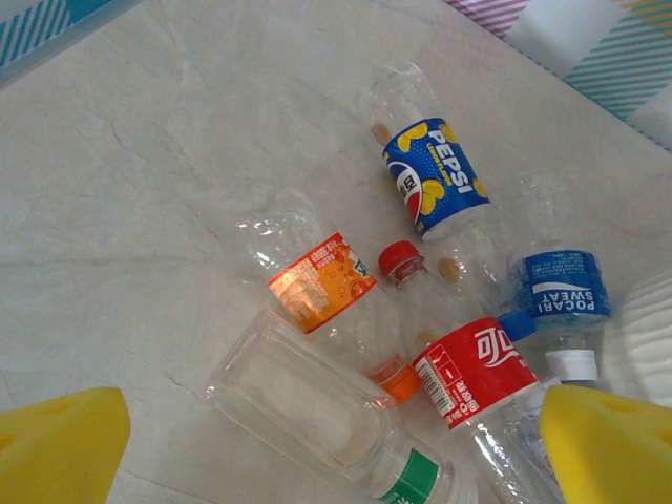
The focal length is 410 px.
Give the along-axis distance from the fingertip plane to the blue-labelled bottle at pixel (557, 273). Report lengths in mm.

183

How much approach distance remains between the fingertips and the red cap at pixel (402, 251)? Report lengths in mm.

197

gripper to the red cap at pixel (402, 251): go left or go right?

right

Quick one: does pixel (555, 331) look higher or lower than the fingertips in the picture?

higher

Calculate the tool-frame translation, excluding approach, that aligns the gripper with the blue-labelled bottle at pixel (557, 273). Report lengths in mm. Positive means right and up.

(159, -66)

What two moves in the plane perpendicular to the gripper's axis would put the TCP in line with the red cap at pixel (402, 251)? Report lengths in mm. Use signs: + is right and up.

(52, -56)

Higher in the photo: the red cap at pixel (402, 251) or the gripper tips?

the red cap at pixel (402, 251)

